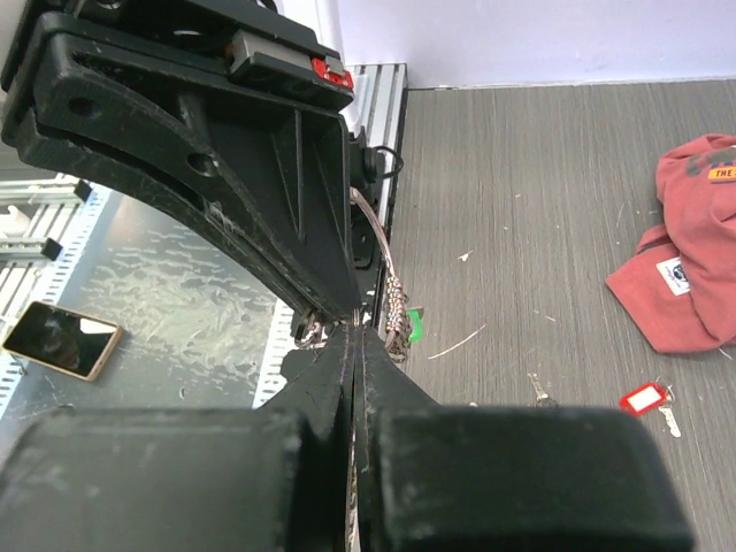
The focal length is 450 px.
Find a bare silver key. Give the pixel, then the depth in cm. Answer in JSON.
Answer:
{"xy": [537, 389], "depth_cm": 48.8}

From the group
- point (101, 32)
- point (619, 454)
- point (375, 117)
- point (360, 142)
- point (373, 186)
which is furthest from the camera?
point (375, 117)

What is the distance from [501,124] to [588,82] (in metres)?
0.168

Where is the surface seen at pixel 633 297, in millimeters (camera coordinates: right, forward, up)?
(305, 504, -18)

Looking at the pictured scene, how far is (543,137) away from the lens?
0.656m

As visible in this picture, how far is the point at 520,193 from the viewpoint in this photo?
0.614 meters

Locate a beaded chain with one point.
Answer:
(397,301)

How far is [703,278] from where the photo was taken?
1.476 ft

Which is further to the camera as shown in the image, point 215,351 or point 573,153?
point 573,153

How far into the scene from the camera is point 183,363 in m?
0.568

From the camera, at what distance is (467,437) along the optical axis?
33 mm

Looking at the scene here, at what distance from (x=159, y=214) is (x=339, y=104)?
0.611 meters

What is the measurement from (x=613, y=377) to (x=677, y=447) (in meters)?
0.084

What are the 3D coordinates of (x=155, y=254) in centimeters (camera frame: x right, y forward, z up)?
(-30.2, 66.1, 3.9)

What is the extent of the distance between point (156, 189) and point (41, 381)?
591 millimetres

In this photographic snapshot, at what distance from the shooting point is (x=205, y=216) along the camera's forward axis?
0.505 ft

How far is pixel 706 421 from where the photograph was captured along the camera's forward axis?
1.468 ft

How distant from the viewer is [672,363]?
0.478 metres

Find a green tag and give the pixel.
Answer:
(415, 326)

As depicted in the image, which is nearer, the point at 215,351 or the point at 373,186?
the point at 215,351
